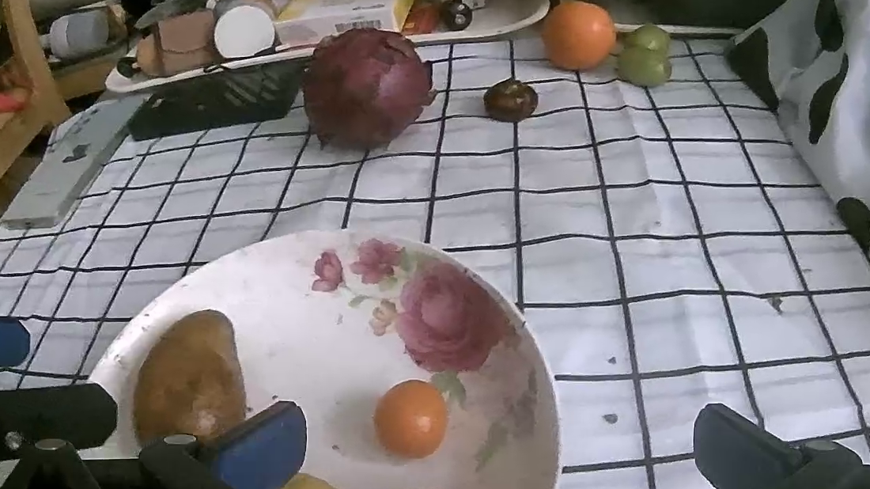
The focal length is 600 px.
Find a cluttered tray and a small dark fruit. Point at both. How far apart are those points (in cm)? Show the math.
Cluttered tray: at (516, 4), depth ≈ 48.7 cm
Small dark fruit: at (511, 100), depth ≈ 36.3 cm
Difference in the image plane ≈ 12.6 cm
Depth difference = 48.7 - 36.3 = 12.4 cm
Distance = √(difference in the image plane² + depth difference²) = √(12.6² + 12.4²) = 17.7 cm
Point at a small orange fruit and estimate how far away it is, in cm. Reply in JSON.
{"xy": [577, 32], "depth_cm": 38.5}
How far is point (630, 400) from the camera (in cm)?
22.9
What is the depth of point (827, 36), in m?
0.328
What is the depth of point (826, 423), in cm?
21.0
